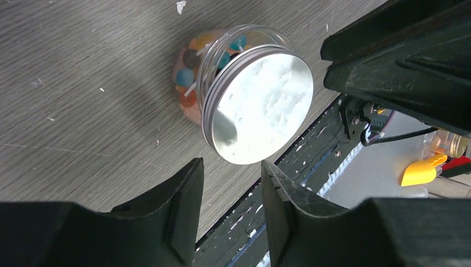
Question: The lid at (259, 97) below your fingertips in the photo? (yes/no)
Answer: No.

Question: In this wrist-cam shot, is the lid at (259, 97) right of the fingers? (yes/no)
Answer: yes

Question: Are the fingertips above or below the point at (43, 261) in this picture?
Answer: In the picture, the fingertips are above the point at (43, 261).

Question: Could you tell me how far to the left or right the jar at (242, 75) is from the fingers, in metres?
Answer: Maybe 0.007 m to the right.

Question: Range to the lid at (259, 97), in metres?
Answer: Approximately 0.145 m.

